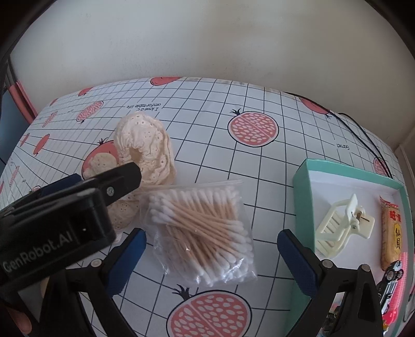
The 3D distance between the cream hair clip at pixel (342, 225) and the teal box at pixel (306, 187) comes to 4.6 cm.
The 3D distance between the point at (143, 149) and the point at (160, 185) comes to 3.5 cm.
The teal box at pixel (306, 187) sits 11.5 cm from the camera.
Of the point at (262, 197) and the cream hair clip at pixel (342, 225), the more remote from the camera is the point at (262, 197).
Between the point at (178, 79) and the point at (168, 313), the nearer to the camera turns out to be the point at (168, 313).
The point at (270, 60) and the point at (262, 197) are 28.9 cm apart.
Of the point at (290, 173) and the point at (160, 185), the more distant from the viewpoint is the point at (290, 173).
